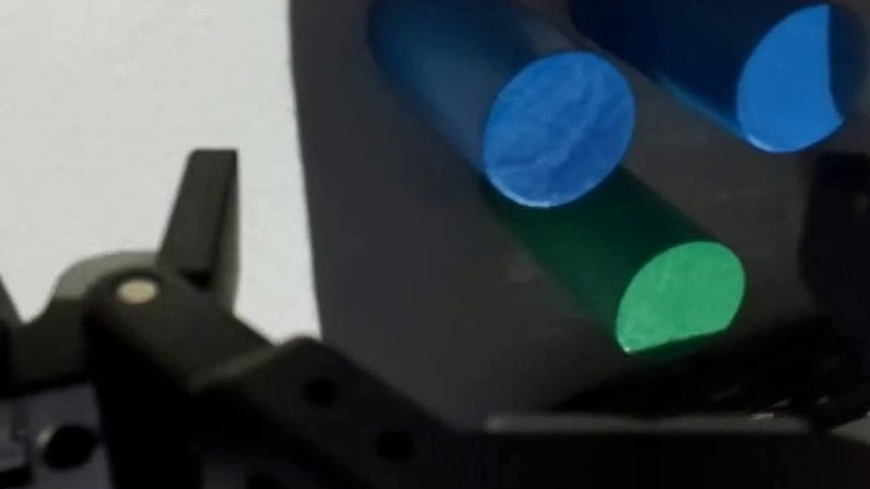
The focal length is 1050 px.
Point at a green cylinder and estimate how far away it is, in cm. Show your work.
Pixel: (618, 245)
Edge pixels: (573, 294), (665, 202)
Size in pixels = sqrt((665 - 573)**2 + (294 - 202)**2) = 130 px
True size ~ 2.6 cm
Depth = focal length * true size / size in pixels = 1050 * 2.6 / 130 = 21.0 cm
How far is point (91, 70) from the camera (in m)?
0.214
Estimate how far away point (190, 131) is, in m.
0.225
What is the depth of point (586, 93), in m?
0.178
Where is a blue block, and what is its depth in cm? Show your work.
Pixel: (521, 98)
Edge pixels: (442, 135), (549, 23)
Size in pixels = sqrt((549 - 442)**2 + (135 - 23)**2) = 155 px
True size ~ 2.7 cm
Depth = focal length * true size / size in pixels = 1050 * 2.7 / 155 = 18.3 cm
